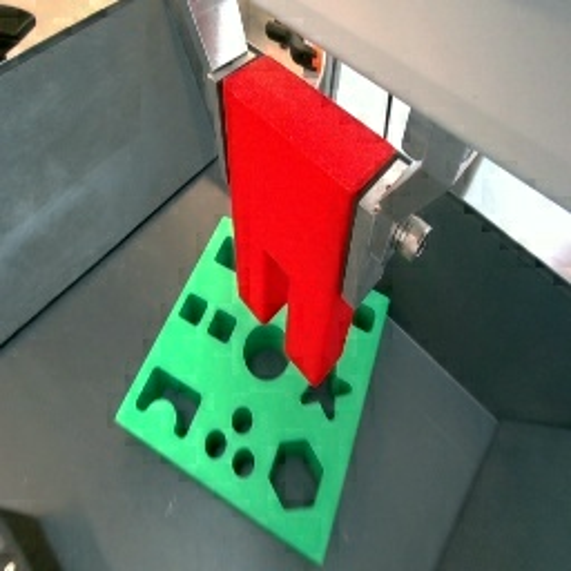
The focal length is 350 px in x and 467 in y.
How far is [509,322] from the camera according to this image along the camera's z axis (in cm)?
36.4

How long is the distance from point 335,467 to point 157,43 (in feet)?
1.671

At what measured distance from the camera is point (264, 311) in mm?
194

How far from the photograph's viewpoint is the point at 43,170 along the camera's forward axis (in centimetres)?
45.3

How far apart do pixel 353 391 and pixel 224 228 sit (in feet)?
0.737

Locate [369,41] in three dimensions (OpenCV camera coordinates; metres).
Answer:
(0.020, -0.040, 0.075)

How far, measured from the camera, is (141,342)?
444 mm

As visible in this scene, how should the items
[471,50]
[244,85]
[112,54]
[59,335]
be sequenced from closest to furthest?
[471,50] → [244,85] → [59,335] → [112,54]

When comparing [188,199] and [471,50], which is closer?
[471,50]

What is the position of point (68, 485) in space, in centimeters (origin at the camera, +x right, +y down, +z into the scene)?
(-22.9, 16.3, 37.4)

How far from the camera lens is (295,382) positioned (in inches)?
14.72

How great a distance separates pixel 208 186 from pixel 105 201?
0.151 m

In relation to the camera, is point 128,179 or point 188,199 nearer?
point 128,179

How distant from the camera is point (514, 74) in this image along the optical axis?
0.059 metres

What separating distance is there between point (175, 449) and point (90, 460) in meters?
0.117

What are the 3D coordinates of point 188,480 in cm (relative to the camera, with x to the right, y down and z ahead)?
(-9.9, 16.0, 37.9)

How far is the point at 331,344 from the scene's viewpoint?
0.535 ft

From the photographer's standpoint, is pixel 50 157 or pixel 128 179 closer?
pixel 50 157

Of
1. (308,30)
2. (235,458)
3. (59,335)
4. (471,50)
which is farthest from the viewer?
(59,335)

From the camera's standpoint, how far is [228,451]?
1.127 ft

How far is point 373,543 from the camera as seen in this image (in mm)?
357

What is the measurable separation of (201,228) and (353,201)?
438 millimetres

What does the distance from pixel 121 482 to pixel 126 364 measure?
0.345ft
